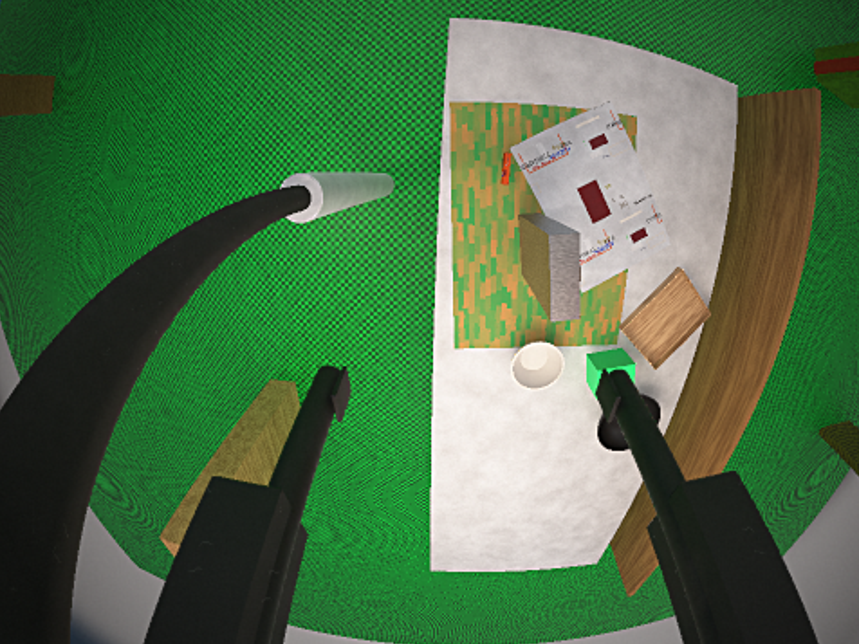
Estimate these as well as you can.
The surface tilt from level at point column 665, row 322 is 0 degrees.
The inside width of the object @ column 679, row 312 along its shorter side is 14 cm.
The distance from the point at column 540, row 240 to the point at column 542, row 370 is 34 cm.
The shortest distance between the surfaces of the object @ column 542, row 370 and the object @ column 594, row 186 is 11 cm.
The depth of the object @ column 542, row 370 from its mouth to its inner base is 4 cm.
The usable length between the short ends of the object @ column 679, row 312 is 17 cm.
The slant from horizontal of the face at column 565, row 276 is 0 degrees.
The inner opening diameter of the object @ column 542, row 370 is 10 cm.
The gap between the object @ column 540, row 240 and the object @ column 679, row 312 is 20 cm.
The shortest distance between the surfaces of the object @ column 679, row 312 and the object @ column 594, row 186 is 5 cm.
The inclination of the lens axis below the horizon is 67 degrees.
